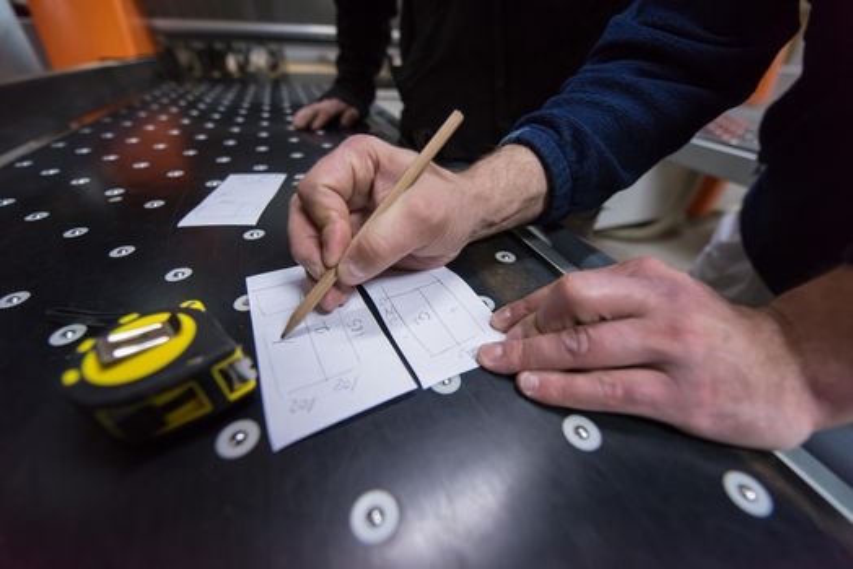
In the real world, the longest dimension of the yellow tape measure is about 7.1 cm.
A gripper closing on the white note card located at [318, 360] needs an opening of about 7.1 cm.
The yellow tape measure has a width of 4.6 cm.
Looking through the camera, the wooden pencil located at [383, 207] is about 23.3 cm away.
